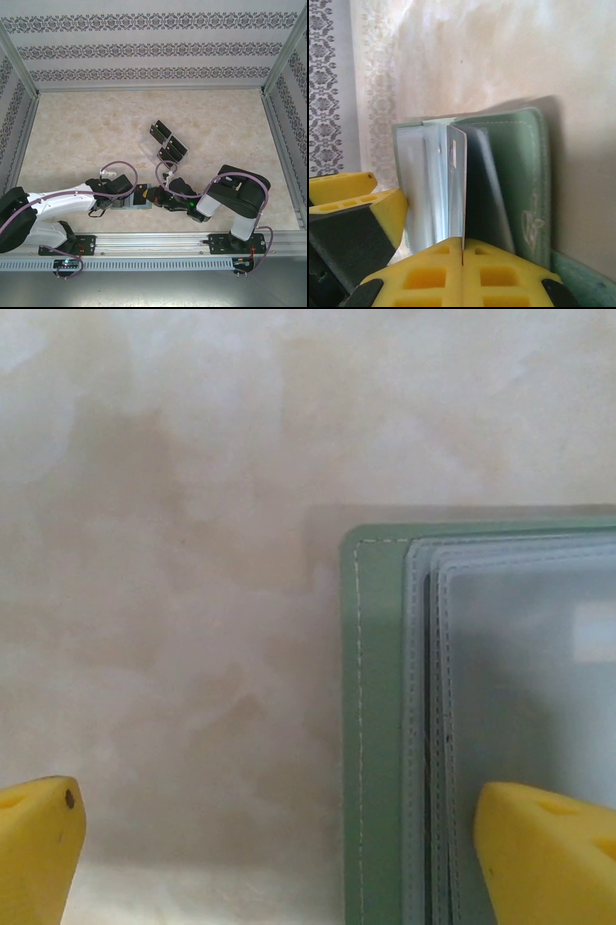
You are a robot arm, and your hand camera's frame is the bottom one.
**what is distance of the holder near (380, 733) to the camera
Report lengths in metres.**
0.104 metres

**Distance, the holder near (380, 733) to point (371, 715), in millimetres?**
4 millimetres

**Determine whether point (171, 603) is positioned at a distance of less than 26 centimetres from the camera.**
yes

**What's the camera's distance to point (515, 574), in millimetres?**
99 millimetres

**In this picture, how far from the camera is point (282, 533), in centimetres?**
10.7 centimetres

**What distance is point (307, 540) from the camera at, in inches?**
4.2 inches

